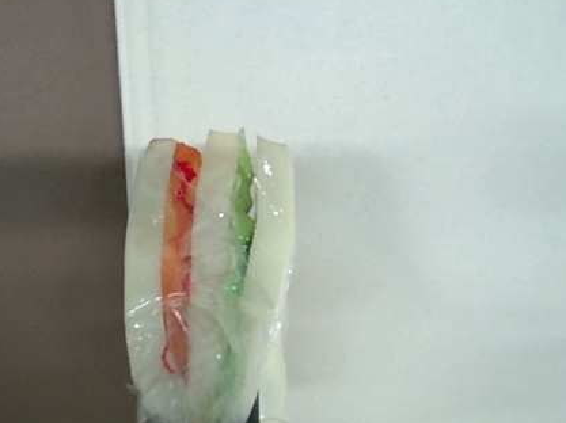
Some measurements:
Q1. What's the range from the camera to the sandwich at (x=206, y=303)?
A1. 13.2 centimeters

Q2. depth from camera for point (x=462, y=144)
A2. 24.5 centimeters

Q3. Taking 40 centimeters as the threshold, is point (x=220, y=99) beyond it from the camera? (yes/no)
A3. No

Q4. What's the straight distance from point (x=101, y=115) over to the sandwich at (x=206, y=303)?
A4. 13.7 centimeters

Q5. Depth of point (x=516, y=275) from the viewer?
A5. 25.7 centimeters

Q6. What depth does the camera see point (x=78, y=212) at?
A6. 24.3 centimeters

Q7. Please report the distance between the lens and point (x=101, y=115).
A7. 23.6 centimeters

